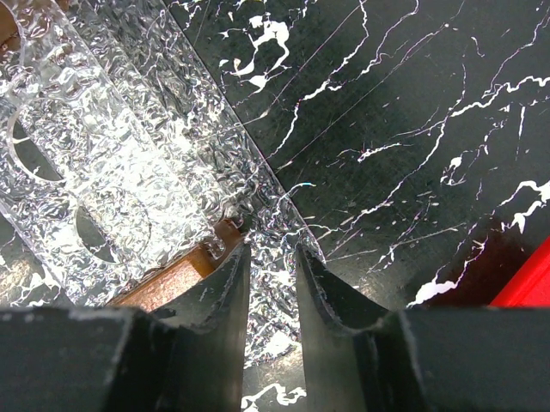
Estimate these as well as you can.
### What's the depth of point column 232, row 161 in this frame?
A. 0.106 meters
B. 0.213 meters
B. 0.213 meters

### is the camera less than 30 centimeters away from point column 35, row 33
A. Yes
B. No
A. Yes

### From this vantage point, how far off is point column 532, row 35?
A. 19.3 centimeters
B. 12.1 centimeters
A. 19.3 centimeters

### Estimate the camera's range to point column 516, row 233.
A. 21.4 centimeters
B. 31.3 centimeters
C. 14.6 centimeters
A. 21.4 centimeters

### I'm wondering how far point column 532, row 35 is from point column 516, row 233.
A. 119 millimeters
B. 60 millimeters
A. 119 millimeters

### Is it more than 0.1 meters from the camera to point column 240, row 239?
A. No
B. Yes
B. Yes

